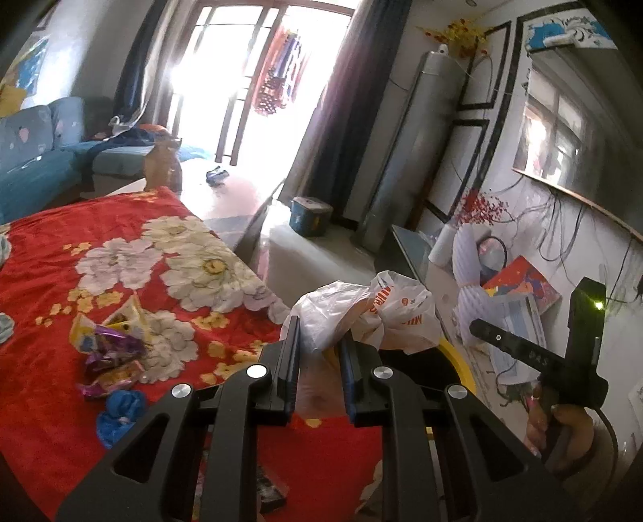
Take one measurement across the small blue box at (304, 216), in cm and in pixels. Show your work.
Real size ~ 32.0 cm
Edges: (290, 215), (330, 220)
Size in the image = sqrt((330 - 290)**2 + (220 - 215)**2) = 40 px
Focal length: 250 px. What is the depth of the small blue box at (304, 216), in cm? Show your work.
Depth = focal length * real size / size in the image = 250 * 32.0 / 40 = 200.0 cm
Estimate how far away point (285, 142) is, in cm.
254.6
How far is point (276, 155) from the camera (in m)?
2.55
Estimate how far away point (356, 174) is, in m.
2.05
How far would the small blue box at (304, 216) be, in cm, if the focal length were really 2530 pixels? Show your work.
Depth = focal length * real size / size in the image = 2530 * 32.0 / 40 = 2024.0 cm
